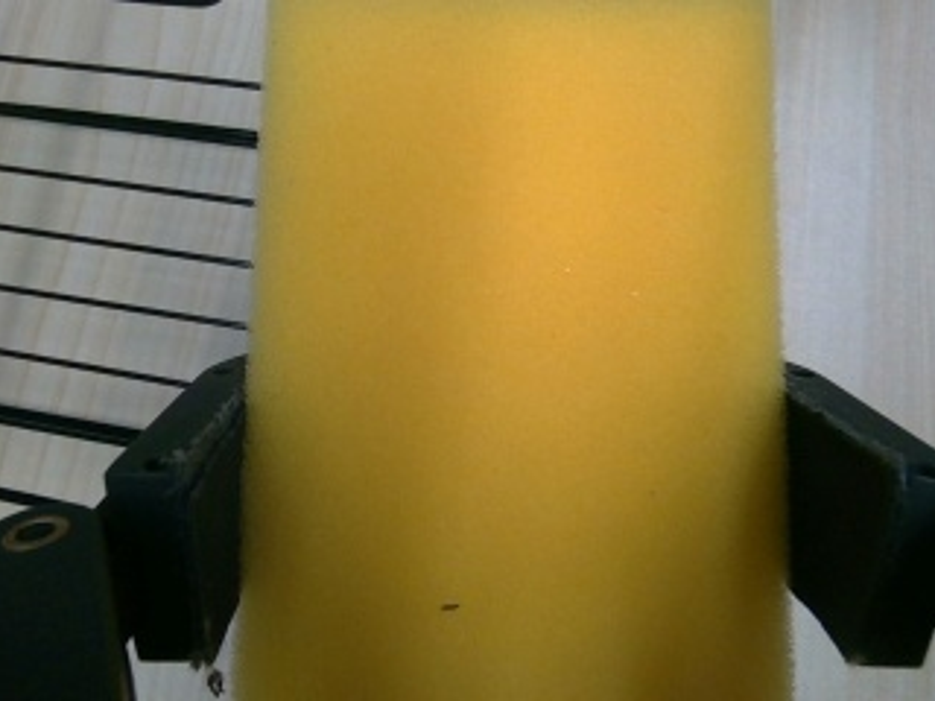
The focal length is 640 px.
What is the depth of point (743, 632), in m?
0.074
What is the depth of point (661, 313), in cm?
7.2
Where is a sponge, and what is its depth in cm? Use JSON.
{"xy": [512, 454], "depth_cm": 7.0}
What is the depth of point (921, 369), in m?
0.191
